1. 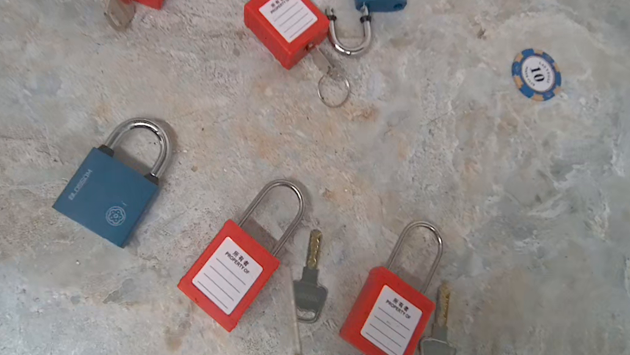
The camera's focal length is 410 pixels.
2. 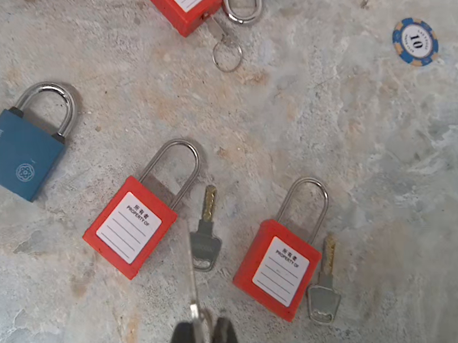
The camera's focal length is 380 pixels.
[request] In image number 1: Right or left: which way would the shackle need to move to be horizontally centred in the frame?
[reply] left
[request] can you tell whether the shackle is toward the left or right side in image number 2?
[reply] right
